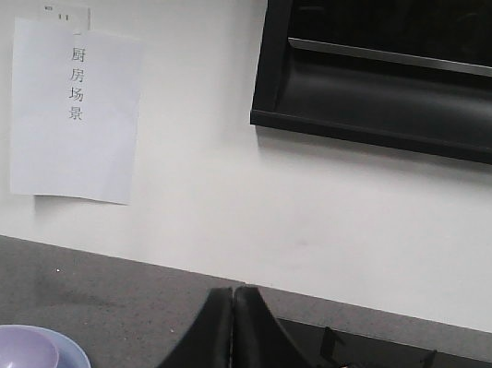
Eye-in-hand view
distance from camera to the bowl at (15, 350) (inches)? 22.7 inches
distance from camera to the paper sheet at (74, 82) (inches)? 30.0 inches
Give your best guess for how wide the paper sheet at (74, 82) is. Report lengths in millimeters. 200 millimeters
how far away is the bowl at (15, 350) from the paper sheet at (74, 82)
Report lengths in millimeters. 430 millimeters
